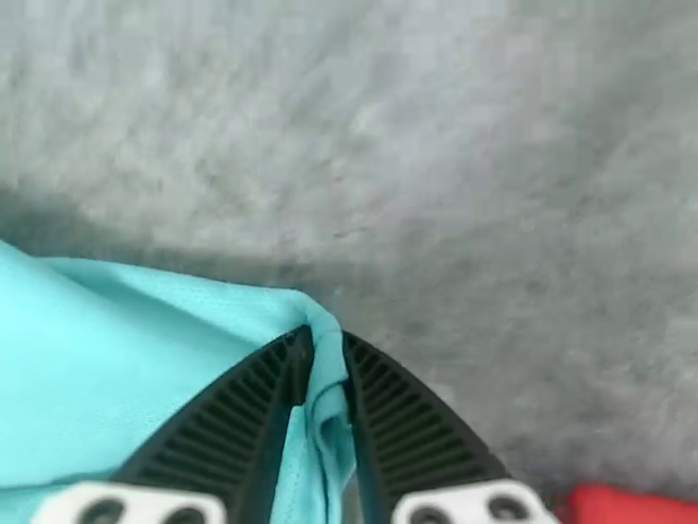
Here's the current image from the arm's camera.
Relative to the camera, the teal fabric at [131, 360] sits at a depth of 127mm.
Of the point at [614, 156] and the point at [29, 56], the one with the larger depth is the point at [614, 156].
The distance between the lens and the point at [164, 383] is 129mm.
The point at [164, 383] and the teal fabric at [131, 360] are 10mm apart.
The depth at the point at [50, 313] is 120mm.
From the lens, the point at [449, 298] is about 142mm away.
The depth at the point at [518, 49] is 130mm.
